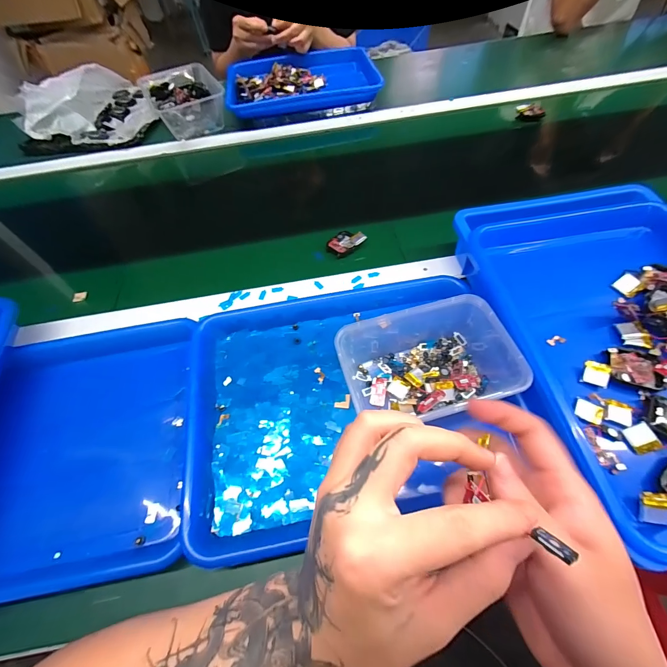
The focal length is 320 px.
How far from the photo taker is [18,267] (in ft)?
2.478

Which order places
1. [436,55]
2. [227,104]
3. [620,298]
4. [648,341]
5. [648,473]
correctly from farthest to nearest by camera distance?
[436,55], [227,104], [620,298], [648,341], [648,473]

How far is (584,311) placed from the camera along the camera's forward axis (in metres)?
0.339

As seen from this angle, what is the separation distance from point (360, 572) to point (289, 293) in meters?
0.350

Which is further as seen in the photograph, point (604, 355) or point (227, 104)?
point (227, 104)

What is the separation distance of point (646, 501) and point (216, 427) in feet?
1.212

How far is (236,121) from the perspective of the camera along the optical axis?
691mm

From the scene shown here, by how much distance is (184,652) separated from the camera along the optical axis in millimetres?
171

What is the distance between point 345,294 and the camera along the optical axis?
396 millimetres

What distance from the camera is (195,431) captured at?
1.024 feet

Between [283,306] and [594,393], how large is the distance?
325 millimetres

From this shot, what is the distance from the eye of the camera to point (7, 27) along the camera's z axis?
1263mm

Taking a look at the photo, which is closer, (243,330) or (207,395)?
(207,395)

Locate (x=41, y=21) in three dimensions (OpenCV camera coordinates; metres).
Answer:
(-1.166, -1.248, 1.274)

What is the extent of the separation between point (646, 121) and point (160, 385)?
1490mm

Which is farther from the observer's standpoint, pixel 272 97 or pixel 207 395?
pixel 272 97

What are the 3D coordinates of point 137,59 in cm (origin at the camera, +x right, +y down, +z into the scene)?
(-89.6, -125.6, 146.1)

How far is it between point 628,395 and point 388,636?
0.308 metres

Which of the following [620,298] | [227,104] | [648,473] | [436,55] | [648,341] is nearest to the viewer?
[648,473]

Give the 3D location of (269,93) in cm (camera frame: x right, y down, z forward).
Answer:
(-13.8, -51.6, 68.5)

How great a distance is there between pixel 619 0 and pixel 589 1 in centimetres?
24.2

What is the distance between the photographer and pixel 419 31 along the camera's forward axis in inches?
68.52

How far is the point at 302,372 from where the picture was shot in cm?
36.0
